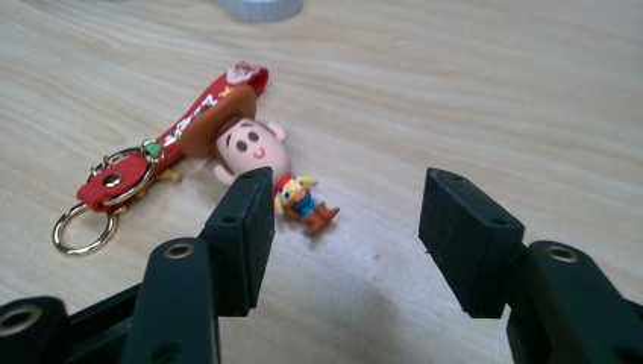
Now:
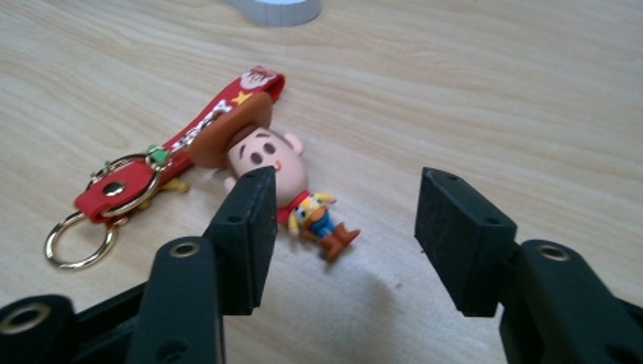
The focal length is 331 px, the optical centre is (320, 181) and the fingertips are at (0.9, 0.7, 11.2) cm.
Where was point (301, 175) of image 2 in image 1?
[284, 160]
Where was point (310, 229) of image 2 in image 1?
[293, 209]
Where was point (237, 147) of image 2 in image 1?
[224, 137]
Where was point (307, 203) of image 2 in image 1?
[289, 186]
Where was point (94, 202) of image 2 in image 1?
[95, 193]
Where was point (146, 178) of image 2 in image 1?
[141, 169]
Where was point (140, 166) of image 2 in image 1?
[135, 159]
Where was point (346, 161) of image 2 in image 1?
[327, 147]
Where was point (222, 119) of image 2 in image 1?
[209, 112]
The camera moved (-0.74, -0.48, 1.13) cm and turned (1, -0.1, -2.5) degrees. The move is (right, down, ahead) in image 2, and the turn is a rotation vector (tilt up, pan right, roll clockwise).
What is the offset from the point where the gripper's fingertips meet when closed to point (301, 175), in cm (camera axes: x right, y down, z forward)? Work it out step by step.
Match in image 1: (284, 160)
Lens distortion: small
With the camera's turn undone = (284, 160) rotated by (-1, 0.1, 2.5) degrees = (285, 164)
Disparity in x = 285 − 301 = -16 px
Pixels from centre = 285 − 320 = -35 px
Depth = (focal length × move right − pixels from centre × move ahead) ÷ disparity = (331 × (-0.74) − (-35) × 1.13) ÷ (-16) = (-244.94 − (-39.55)) ÷ (-16) = -205.39 ÷ (-16) = 12.8 cm
Right of the camera = (x − centre x) × depth ÷ focal length = (301 − 320) × 12.8 ÷ 331 = -0.7 cm
Down from the camera = (y − centre y) × depth ÷ focal length = (175 − 181) × 12.8 ÷ 331 = -0.2 cm
From the fingertips = (right, down, depth) − fingertips = (-0.7, -0.2, 12.8) − (0.9, 0.7, 11.2) = (-1.6, -0.9, 1.6) cm
Is that point where the fingertips would close? no
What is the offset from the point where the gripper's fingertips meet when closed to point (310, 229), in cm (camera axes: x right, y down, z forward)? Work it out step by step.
Match in image 1: (293, 209)
Lens distortion: small
With the camera's turn undone = (293, 209) rotated by (-1, 0.1, 2.5) degrees = (292, 214)
Disparity in x = 292 − 310 = -18 px
Pixels from centre = 292 − 320 = -28 px
Depth = (focal length × move right − pixels from centre × move ahead) ÷ disparity = (331 × (-0.74) − (-28) × 1.13) ÷ (-18) = (-244.94 − (-31.64)) ÷ (-18) = -213.3 ÷ (-18) = 11.9 cm
Right of the camera = (x − centre x) × depth ÷ focal length = (310 − 320) × 11.9 ÷ 331 = -0.4 cm
Down from the camera = (y − centre y) × depth ÷ focal length = (229 − 181) × 11.9 ÷ 331 = 1.7 cm
From the fingertips = (right, down, depth) − fingertips = (-0.4, 1.7, 11.9) − (0.9, 0.7, 11.2) = (-1.3, 1.0, 0.7) cm
Is that point where the fingertips would close? maybe
